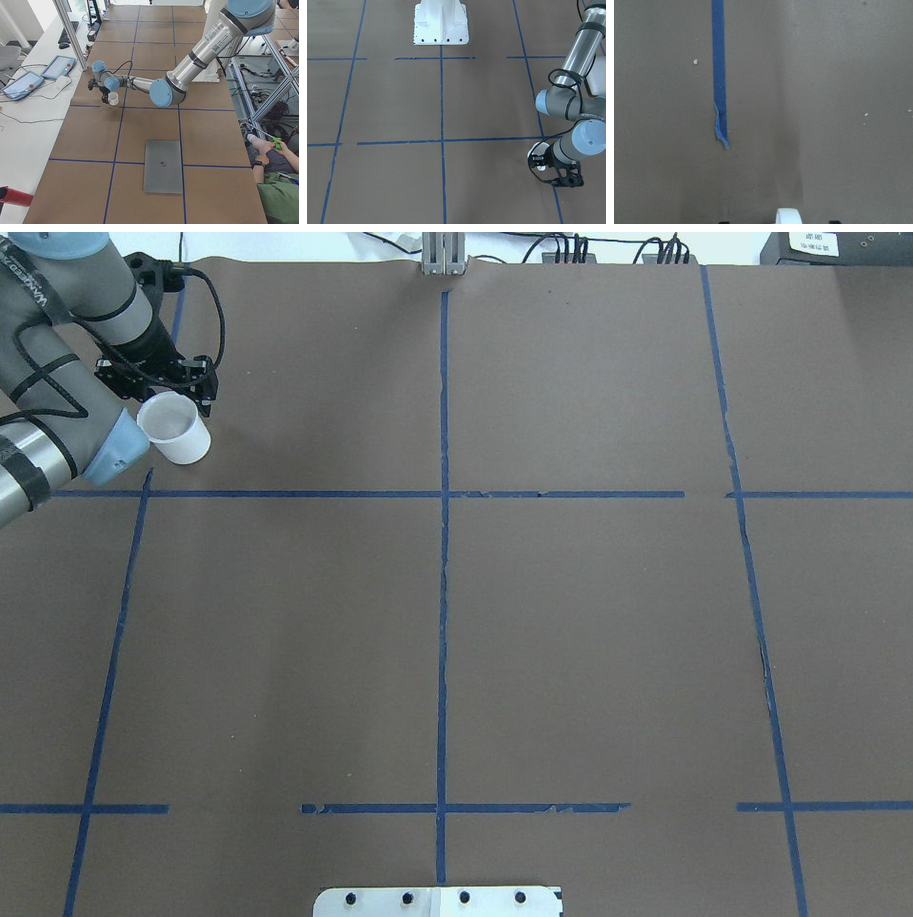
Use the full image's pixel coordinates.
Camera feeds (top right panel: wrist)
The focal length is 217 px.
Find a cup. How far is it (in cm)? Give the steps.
Position in the image: (789, 215)
Opposite edges: (776, 215), (800, 215)
Apparent span = 800 − 776 = 24 px
Actual span ≈ 1.6 cm
Depth = focal length × actual span / apparent span = 217 × 1.6 / 24 = 14.5 cm
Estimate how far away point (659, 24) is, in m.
0.18
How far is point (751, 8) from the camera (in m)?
0.18
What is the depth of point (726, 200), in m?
0.17
